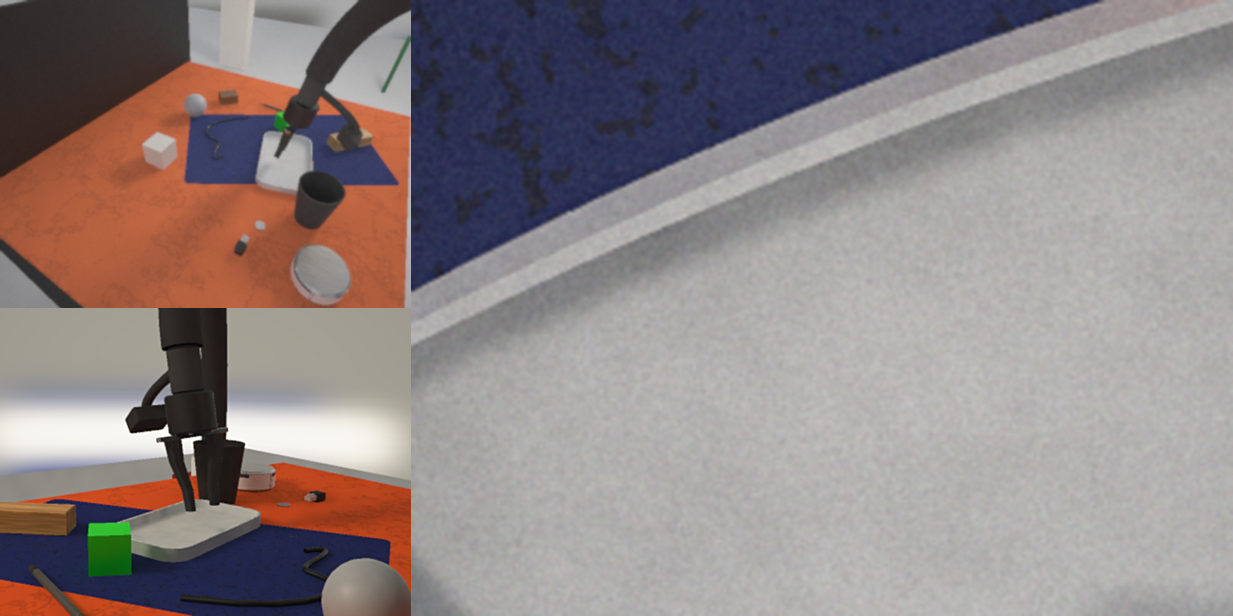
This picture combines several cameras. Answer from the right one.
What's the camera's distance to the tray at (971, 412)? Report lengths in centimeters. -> 13.9 centimeters.
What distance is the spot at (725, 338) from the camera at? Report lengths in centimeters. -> 13.7 centimeters.
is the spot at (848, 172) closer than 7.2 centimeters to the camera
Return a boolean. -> False
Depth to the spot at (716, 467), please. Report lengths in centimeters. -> 14.8 centimeters.
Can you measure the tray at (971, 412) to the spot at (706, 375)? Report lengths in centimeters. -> 3.7 centimeters.
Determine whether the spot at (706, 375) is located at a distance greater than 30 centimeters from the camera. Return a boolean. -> False
